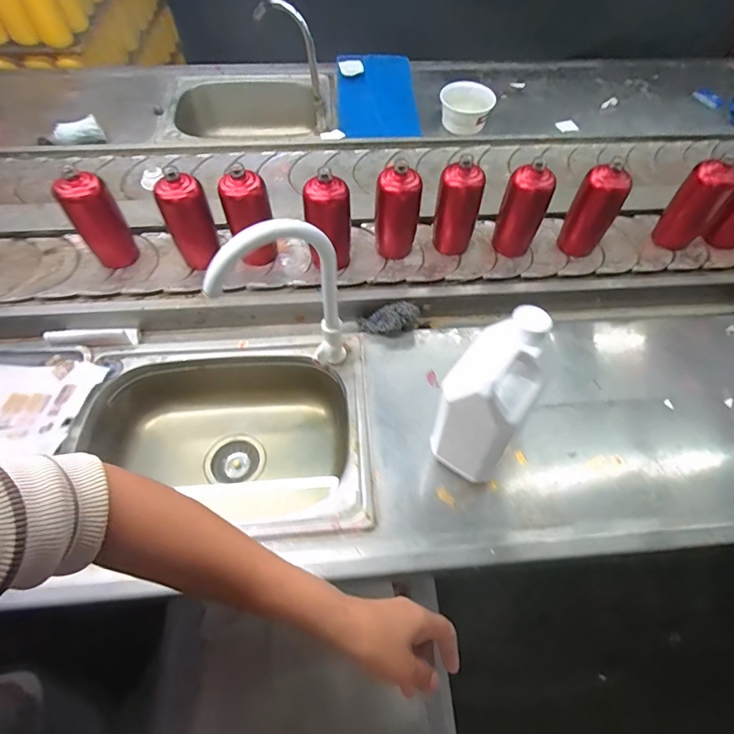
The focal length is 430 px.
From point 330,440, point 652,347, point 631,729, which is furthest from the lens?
point 631,729

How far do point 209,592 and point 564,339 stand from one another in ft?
2.477

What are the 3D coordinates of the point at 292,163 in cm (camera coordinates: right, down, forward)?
(-18.1, -49.9, 107.2)

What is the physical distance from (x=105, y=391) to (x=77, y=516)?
54.3 centimetres

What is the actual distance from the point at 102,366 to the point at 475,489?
0.667 meters

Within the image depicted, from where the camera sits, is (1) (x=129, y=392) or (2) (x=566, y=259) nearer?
(1) (x=129, y=392)

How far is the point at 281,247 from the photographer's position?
2.885 feet

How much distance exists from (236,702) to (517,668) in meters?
0.747

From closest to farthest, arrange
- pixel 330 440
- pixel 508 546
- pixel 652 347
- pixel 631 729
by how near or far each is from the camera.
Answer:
pixel 508 546, pixel 330 440, pixel 652 347, pixel 631 729

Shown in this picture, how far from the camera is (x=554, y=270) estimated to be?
856 mm

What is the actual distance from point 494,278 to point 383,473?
45.0 cm

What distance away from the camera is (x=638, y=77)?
1.341 m

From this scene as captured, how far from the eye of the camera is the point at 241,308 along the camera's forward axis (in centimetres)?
80.7

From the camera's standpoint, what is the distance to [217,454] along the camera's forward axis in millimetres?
800

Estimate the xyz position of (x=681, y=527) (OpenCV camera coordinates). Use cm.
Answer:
(44.9, 22.9, 60.3)

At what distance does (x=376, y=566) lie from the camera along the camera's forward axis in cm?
57.6

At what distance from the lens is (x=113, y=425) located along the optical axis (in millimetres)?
786

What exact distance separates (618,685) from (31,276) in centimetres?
171.2

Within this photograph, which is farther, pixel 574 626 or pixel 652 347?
pixel 574 626

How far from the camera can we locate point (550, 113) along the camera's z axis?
1239 mm

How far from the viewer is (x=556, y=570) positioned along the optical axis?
4.192ft

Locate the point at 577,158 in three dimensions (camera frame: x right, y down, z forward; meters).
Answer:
(0.530, -0.523, 1.086)

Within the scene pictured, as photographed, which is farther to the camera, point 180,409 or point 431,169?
point 431,169
